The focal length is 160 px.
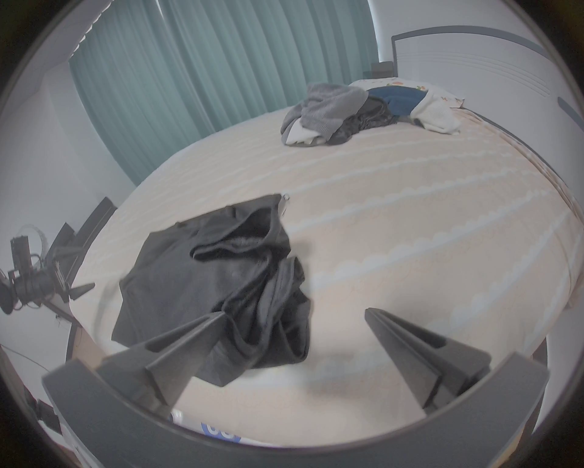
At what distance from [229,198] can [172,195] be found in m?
0.28

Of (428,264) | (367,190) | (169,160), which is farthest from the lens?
(169,160)

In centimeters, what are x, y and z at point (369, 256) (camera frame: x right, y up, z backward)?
(7.6, -2.1, -14.4)

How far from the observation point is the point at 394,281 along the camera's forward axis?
122 millimetres

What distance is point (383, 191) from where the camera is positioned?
0.633ft

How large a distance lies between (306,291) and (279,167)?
0.836ft

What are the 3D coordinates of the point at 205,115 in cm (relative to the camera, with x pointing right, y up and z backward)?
(-85.5, 117.7, -120.6)

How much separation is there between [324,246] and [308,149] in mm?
263

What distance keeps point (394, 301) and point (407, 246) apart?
5.9 cm

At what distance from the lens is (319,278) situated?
14.5cm

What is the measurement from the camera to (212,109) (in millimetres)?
1182

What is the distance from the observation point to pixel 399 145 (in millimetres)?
264

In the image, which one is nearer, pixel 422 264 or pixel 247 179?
pixel 422 264

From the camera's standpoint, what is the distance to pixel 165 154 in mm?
1459

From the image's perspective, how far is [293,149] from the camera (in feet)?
1.15

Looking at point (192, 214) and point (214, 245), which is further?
point (192, 214)

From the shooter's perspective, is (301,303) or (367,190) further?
(367,190)

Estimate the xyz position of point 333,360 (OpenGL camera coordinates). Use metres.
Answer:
(0.032, -0.094, -0.097)

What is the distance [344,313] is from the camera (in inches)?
4.65

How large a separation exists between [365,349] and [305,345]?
1.78 inches

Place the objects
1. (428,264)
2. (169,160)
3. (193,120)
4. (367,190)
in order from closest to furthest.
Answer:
(428,264) → (367,190) → (169,160) → (193,120)

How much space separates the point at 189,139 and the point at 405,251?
2046 mm

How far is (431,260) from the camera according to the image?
4.74 inches
